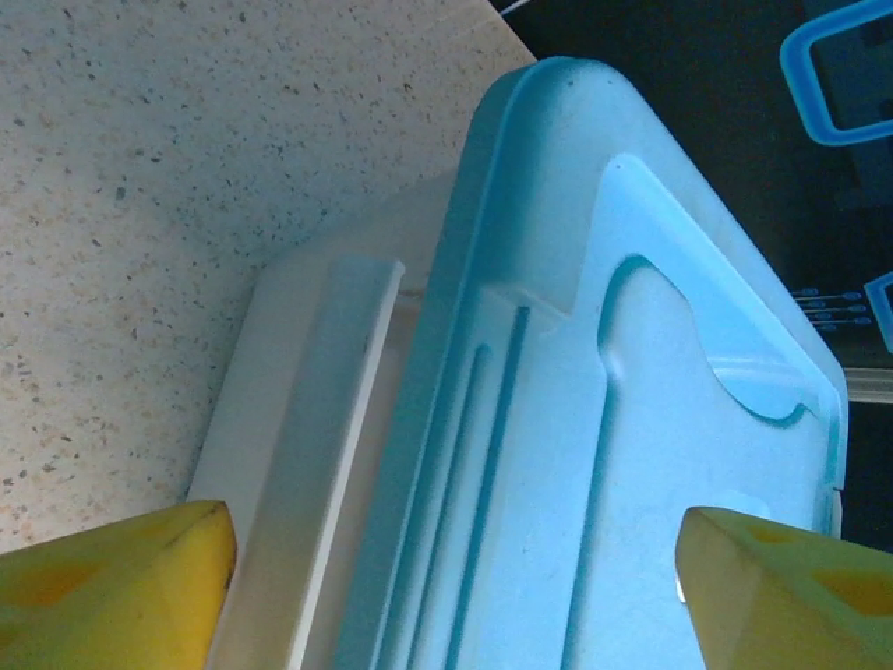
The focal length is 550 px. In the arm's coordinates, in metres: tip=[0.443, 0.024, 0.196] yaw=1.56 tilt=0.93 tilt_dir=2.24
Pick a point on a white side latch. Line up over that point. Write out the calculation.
White side latch: pixel (328, 419)
Where the gripper would land: (420, 523)
Offset right in the image ≈ -0.013 m
Offset up in the image ≈ 0.020 m
Image right, in the arm's axes = (cos(yaw), sin(yaw)) = (cos(1.56), sin(1.56)) = (0.011, 1.000)
Image up, in the arm's axes = (-sin(yaw), cos(yaw)) = (-1.000, 0.011)
Move = offset right · image right + offset up · image up = -0.013 · (0.011, 1.000) + 0.020 · (-1.000, 0.011) = (-0.020, -0.013) m
Target = tip + move = (0.443, 0.024) + (-0.020, -0.013) = (0.423, 0.011) m
Length of the move = √((-0.020)² + (-0.013)²) = 0.024 m
Already lined up (within 0.02 m)? 0.024 ≥ 0.02, so no
